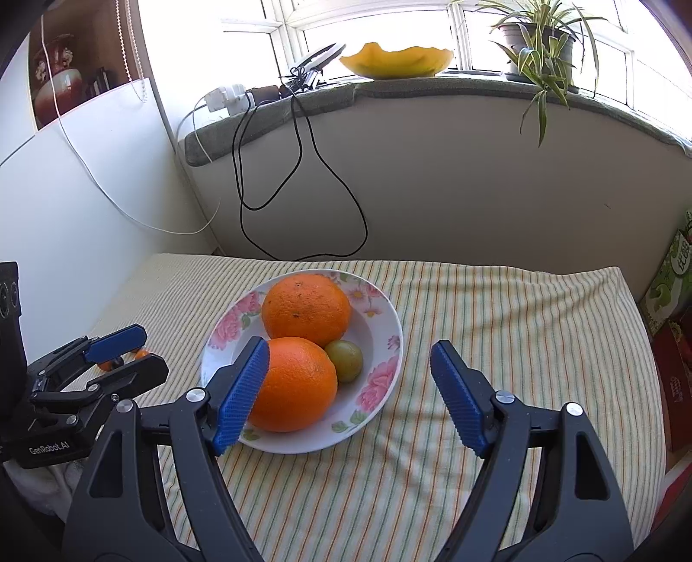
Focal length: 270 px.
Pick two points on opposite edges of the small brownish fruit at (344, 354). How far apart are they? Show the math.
True size ≈ 3.3 cm
Endpoints: (338, 339), (355, 379)
Size in pixels = √((355 − 338)² + (379 − 339)²) = 43 px
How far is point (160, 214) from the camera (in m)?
0.491
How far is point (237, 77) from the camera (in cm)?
60.6
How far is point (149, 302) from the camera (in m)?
0.345
